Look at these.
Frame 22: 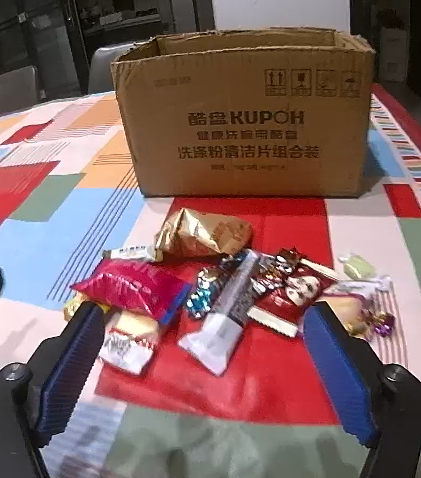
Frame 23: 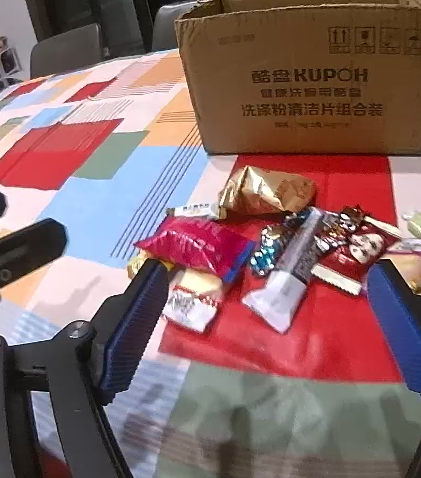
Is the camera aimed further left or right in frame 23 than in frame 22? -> left
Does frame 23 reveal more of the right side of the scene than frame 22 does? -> no
